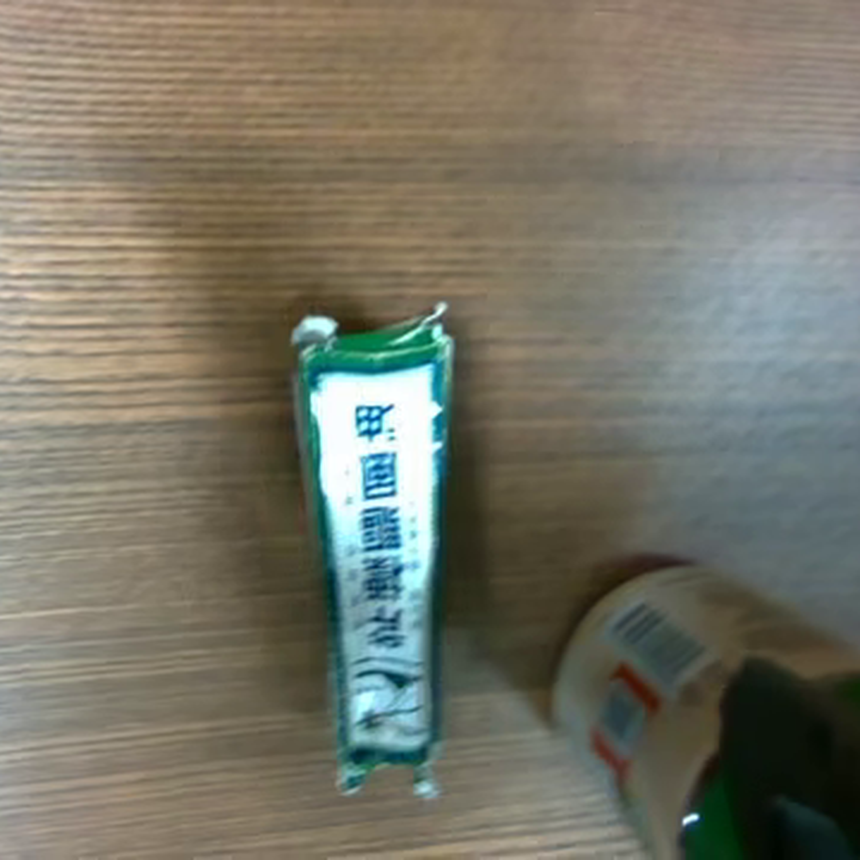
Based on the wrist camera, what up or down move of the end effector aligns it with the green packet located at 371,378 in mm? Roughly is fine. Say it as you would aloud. up twenty millimetres
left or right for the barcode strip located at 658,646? right
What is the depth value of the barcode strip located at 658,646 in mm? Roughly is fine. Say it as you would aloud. one hundred seventy-eight millimetres
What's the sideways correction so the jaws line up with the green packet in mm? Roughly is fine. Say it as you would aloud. right eight millimetres
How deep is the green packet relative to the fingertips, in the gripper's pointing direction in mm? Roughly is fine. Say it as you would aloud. fifty-six millimetres
